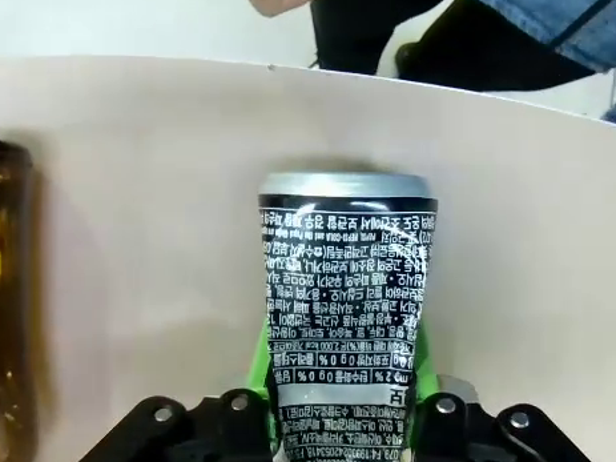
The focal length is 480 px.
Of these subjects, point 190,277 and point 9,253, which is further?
point 190,277

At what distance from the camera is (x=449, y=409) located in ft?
0.34

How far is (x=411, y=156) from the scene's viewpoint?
16.3 cm

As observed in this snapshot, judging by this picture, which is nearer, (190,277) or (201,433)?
(201,433)

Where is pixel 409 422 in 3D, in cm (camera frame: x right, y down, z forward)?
(2.7, 5.1, 12.0)

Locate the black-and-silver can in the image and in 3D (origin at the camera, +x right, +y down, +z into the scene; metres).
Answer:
(345, 265), at (0.009, 0.008, 0.117)

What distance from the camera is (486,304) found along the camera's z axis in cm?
16.9

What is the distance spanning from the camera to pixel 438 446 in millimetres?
93

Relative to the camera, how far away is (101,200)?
0.16 meters

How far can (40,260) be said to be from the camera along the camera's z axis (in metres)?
0.16

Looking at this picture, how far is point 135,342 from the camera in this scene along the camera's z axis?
0.16m

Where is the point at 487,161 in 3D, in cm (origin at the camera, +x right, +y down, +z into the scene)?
(6.5, -2.5, 16.5)

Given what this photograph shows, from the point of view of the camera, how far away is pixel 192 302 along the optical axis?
16.4 centimetres

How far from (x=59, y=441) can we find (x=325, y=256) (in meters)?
0.14

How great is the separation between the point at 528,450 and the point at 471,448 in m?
0.01

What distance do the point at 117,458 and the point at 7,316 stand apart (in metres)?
0.08

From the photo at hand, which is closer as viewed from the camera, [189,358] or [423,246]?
[423,246]

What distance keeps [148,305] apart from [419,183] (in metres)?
0.10

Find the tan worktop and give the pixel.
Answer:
(572,305)
